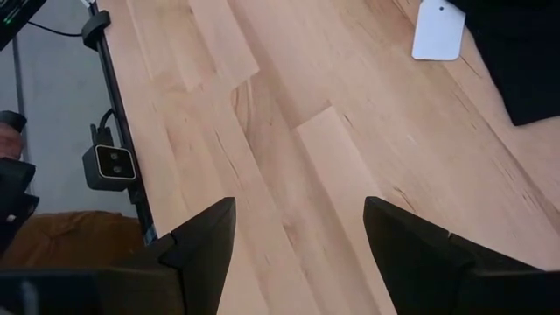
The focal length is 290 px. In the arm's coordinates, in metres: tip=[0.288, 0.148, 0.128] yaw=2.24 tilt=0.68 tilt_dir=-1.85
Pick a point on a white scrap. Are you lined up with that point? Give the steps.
White scrap: pixel (438, 31)
Spot straight below the gripper: (364, 211)
Offset right in the image: about 0.068 m
Offset up in the image: about 0.149 m
Image right, in the arm's axes = (cos(yaw), sin(yaw)) = (cos(2.24), sin(2.24)) = (-0.620, 0.784)
Image up, in the arm's axes = (-sin(yaw), cos(yaw)) = (-0.784, -0.620)
Move = offset right * image right + offset up * image up = 0.068 * (-0.620, 0.784) + 0.149 * (-0.784, -0.620) = (-0.159, -0.039) m
Target = tip + move = (0.288, 0.148) + (-0.159, -0.039) = (0.129, 0.109) m
Length of the move = sqrt((-0.159)^2 + (-0.039)^2) = 0.164 m
Lined up (within 0.02 m)? 0.164 >= 0.02, so no
